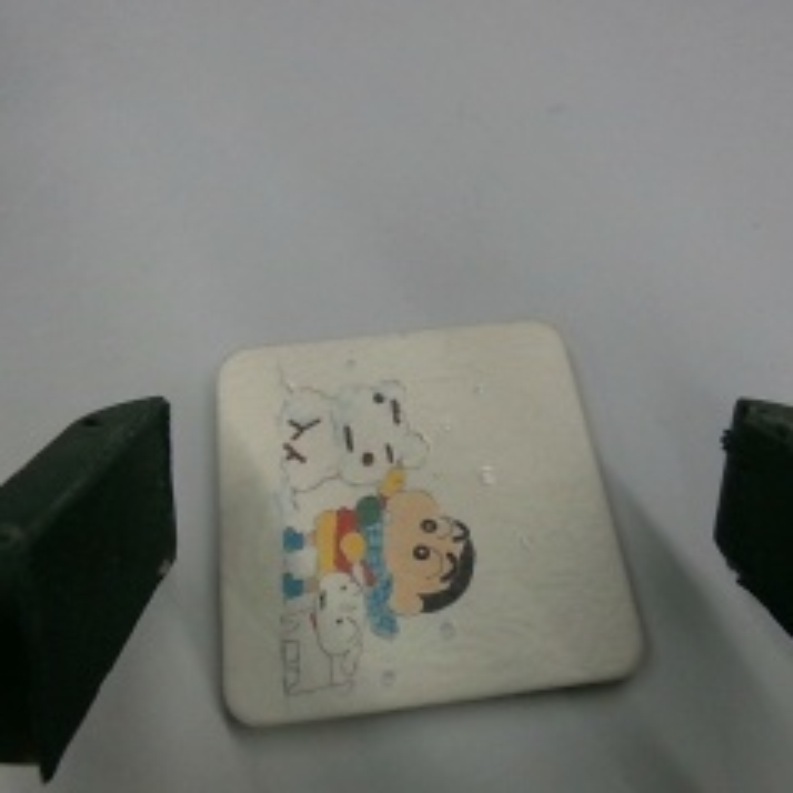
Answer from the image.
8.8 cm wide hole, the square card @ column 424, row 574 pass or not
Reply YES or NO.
YES
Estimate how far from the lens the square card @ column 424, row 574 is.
The depth of the square card @ column 424, row 574 is 10.2 cm.
